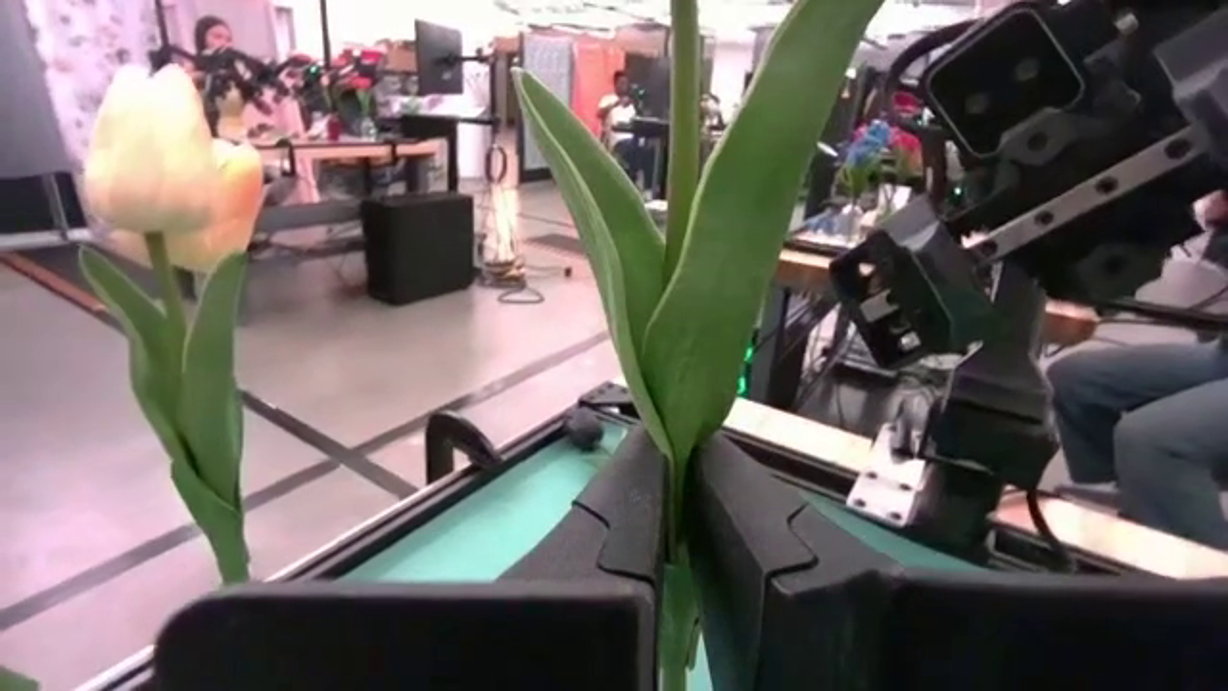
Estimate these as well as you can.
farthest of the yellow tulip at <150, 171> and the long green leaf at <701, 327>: The yellow tulip
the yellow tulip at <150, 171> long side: 4.1 cm
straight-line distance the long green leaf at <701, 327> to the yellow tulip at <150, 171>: 16.1 cm
